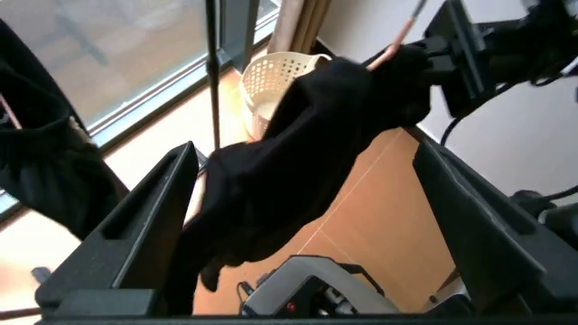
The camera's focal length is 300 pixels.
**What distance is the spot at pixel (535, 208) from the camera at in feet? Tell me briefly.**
Estimated at 1.7 ft.

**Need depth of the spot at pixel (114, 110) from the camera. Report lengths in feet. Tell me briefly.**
About 4.5 ft.

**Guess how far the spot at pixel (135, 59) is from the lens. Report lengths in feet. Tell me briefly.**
Roughly 4.1 ft from the viewpoint.

